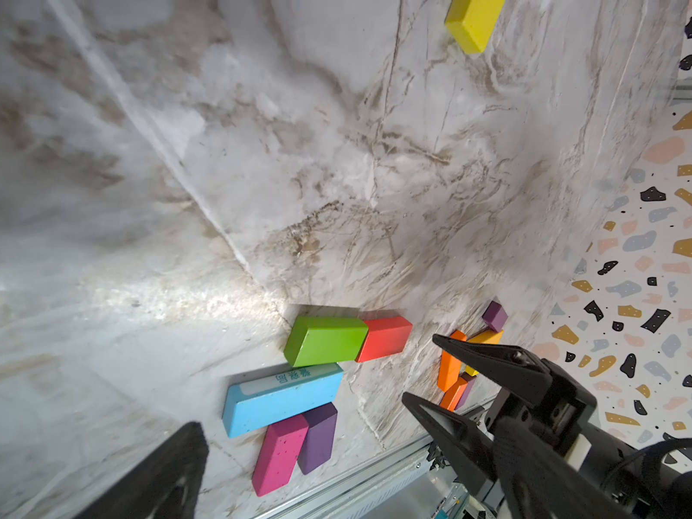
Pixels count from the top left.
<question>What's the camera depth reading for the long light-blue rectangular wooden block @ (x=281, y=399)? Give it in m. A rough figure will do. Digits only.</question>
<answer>0.19</answer>
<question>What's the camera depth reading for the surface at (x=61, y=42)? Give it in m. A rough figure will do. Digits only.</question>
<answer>0.09</answer>
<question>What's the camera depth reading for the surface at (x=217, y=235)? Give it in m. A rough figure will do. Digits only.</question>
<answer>0.14</answer>
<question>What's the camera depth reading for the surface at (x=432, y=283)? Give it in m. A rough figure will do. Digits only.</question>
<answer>0.29</answer>
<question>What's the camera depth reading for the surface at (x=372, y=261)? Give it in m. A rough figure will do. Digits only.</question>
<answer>0.22</answer>
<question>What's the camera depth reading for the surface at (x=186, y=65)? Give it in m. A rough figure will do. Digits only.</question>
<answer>0.11</answer>
